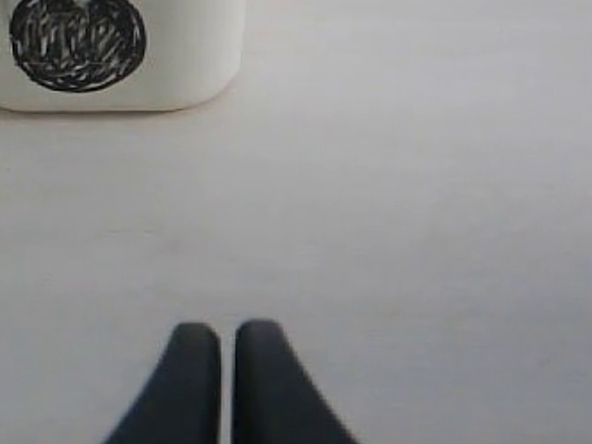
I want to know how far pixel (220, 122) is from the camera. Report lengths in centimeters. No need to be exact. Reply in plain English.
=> About 47 cm.
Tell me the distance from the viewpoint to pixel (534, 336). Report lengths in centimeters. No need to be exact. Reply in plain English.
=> 36 cm, roughly.
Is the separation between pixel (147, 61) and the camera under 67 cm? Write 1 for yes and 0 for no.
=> 1
